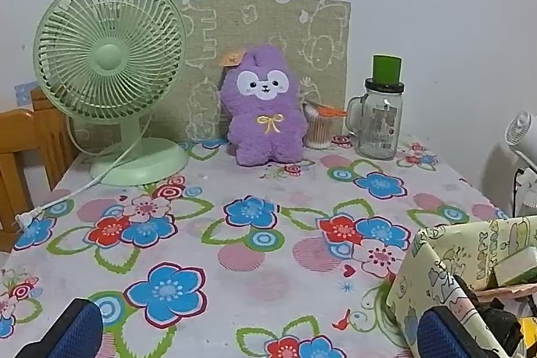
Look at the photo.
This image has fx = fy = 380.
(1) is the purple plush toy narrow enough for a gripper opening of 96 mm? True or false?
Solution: false
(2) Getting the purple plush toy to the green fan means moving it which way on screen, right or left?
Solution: left
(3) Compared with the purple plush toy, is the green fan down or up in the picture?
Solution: up
